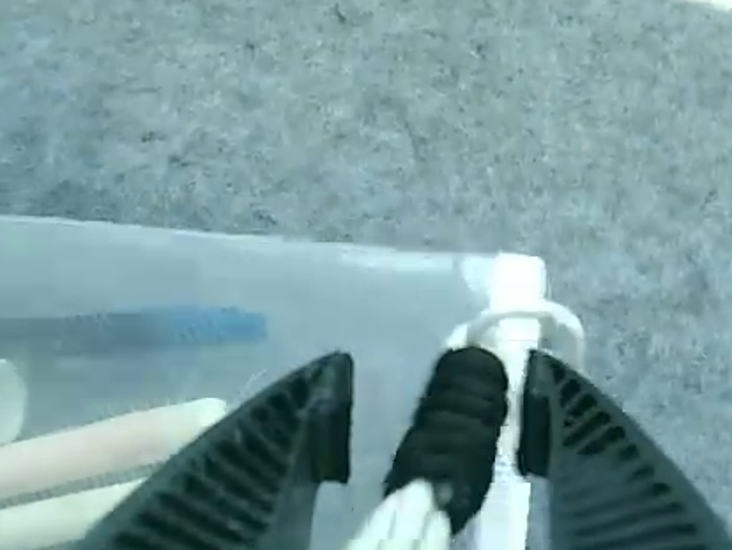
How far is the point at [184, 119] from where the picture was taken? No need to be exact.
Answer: It's roughly 24 cm from the lens.
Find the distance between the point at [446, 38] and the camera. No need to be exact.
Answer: 25 cm, roughly.
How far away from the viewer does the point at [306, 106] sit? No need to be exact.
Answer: The depth is 24 cm.
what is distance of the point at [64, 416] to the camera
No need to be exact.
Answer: The camera is 21 cm from the point at [64, 416].
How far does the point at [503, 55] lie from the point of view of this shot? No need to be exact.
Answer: Looks like 25 cm.
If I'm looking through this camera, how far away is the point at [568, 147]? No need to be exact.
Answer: Around 24 cm.
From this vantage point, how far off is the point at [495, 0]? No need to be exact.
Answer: I'd say 26 cm.
